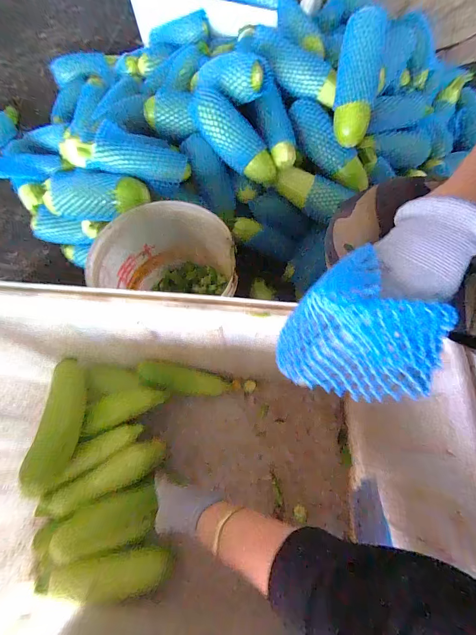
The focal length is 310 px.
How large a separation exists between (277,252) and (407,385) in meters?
0.51

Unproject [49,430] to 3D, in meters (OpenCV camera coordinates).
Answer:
(-0.350, 0.210, 0.577)

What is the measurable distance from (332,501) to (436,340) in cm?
53.8

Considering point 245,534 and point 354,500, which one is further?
point 354,500

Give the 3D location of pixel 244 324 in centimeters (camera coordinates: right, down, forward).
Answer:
(0.9, 0.9, 42.0)

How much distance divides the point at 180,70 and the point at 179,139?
0.25 metres

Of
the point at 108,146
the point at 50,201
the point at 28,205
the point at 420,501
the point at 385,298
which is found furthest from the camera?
the point at 28,205

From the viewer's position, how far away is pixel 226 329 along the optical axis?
0.44 metres

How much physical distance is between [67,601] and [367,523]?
0.55 m

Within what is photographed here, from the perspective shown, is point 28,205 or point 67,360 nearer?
point 67,360

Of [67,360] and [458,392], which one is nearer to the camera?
[458,392]

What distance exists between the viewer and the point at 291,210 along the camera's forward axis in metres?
0.67

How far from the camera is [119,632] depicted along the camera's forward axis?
1.507 ft

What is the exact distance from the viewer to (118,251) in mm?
636

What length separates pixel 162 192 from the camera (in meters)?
0.62

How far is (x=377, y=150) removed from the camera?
678 mm

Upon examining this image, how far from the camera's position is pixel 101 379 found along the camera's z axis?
667 mm

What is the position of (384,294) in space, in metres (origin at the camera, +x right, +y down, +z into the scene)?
(0.103, -0.017, 0.219)

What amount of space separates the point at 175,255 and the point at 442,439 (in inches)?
22.56

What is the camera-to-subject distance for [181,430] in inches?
26.55

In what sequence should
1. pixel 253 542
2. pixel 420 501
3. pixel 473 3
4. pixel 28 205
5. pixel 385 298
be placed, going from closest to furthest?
pixel 385 298, pixel 253 542, pixel 420 501, pixel 28 205, pixel 473 3

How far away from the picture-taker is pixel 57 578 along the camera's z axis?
1.659ft

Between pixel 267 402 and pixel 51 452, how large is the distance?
433 millimetres
